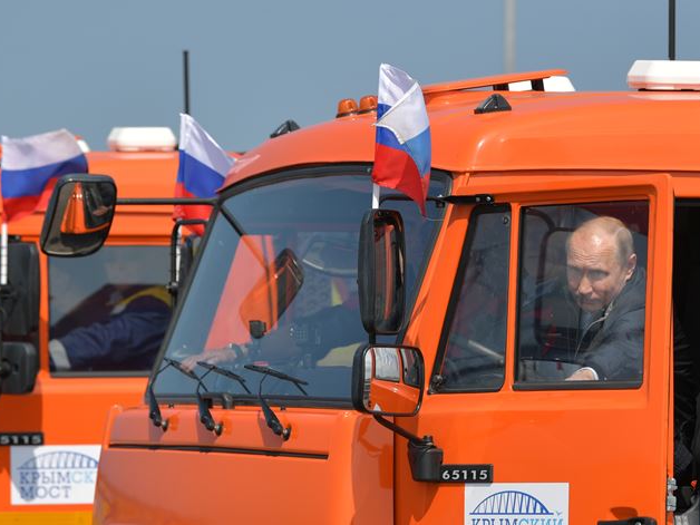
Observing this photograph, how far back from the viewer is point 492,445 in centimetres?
1027

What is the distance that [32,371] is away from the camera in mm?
16764

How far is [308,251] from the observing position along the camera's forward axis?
38.4 ft

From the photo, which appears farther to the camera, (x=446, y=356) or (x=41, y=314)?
(x=41, y=314)

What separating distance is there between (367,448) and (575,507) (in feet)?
2.11

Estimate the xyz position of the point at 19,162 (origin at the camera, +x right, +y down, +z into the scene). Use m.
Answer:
(-1.64, -0.50, 17.75)

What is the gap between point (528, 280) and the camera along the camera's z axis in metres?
10.5

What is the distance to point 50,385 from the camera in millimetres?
17452

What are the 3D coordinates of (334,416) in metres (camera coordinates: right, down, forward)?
(-0.04, 0.46, 10.57)

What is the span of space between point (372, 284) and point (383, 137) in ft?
2.65

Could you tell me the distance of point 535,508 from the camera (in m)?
10.3

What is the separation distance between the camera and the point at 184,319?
12.8 meters

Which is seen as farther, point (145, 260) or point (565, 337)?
point (145, 260)

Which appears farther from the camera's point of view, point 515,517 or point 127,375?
point 127,375

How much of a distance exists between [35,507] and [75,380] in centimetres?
77

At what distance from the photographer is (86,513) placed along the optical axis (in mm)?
17093

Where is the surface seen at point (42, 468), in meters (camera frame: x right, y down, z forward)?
(-1.48, 0.99, 17.19)

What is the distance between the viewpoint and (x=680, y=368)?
11071 mm

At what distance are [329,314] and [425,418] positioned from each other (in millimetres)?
1086

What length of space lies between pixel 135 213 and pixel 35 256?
1740 millimetres

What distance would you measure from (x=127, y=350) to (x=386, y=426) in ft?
25.8
